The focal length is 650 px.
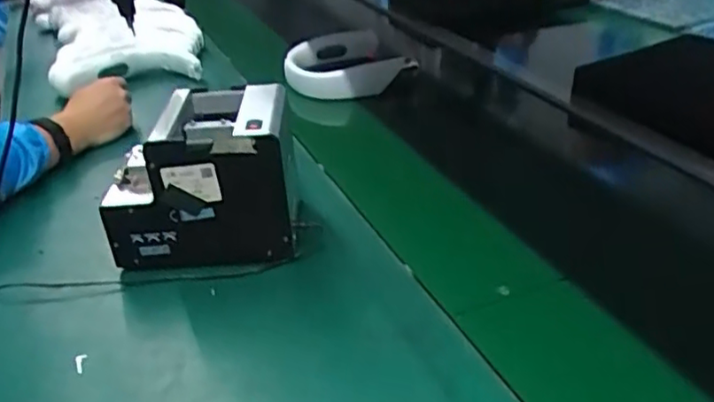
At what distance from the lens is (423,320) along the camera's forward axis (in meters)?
0.597

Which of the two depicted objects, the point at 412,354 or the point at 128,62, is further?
the point at 128,62

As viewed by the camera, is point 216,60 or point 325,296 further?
point 216,60

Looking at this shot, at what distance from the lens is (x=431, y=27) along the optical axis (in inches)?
55.75

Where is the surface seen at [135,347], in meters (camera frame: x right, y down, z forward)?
(-0.203, 0.134, 0.592)

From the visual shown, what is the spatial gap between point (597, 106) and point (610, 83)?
0.058 meters

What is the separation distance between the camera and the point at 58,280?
0.659 metres

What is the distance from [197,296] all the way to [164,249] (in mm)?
60

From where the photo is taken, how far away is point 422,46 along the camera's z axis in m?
1.494

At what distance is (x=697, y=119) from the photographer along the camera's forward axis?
1.040m

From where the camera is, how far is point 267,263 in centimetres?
66.8

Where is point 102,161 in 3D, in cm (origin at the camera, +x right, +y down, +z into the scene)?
(-34.4, -5.3, 87.2)

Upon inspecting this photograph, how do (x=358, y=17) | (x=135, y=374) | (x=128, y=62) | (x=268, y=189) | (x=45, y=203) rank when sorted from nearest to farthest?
(x=135, y=374), (x=268, y=189), (x=45, y=203), (x=128, y=62), (x=358, y=17)

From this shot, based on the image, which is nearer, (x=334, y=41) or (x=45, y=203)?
(x=45, y=203)

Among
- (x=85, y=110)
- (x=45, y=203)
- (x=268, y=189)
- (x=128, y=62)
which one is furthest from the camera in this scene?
(x=128, y=62)

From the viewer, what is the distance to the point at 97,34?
47.23 inches

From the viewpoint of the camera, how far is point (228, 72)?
1.223 m

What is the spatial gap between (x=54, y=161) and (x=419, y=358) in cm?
56.2

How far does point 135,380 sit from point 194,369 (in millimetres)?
48

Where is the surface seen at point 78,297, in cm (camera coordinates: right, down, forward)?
(-27.7, 9.6, 64.2)

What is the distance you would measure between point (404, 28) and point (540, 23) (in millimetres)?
344

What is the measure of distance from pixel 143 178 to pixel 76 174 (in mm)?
259

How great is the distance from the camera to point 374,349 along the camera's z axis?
58.9 cm
